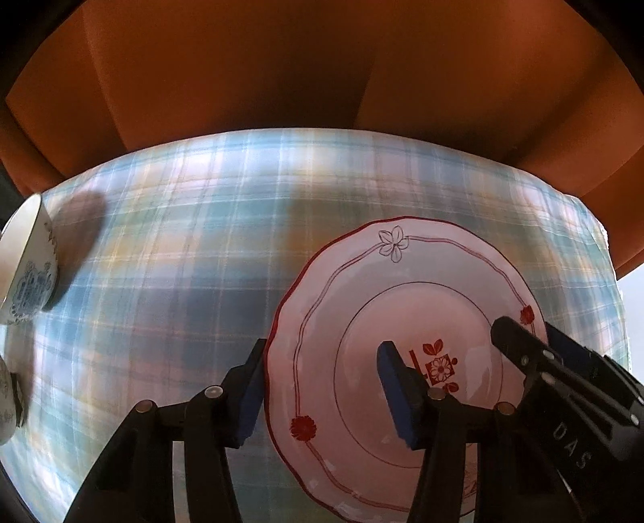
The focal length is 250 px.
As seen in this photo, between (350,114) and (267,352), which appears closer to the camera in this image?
(267,352)

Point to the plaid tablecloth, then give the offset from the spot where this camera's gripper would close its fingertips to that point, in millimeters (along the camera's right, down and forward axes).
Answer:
[181,250], offset (-102, -57, 26)

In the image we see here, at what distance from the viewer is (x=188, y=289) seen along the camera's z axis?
145 millimetres

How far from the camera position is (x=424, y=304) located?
0.139 meters

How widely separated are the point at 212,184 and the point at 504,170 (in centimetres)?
31.2

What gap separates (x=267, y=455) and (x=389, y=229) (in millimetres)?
145

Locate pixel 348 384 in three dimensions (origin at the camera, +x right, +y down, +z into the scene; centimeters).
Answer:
(1.2, 5.2, 11.8)

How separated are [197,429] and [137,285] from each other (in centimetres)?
13.9

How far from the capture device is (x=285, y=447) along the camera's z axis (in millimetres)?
82

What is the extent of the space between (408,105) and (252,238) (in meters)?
0.184

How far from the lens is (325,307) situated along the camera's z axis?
11.8 cm

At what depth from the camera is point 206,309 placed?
5.58 inches

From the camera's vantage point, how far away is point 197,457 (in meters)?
0.044

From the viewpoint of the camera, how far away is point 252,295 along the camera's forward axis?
148 mm

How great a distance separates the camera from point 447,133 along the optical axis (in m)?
0.203

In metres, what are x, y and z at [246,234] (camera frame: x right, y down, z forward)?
(-0.054, -0.032, 0.165)

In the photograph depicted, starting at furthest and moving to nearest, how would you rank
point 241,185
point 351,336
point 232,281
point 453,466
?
1. point 241,185
2. point 232,281
3. point 351,336
4. point 453,466

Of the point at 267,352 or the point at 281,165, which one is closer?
the point at 267,352
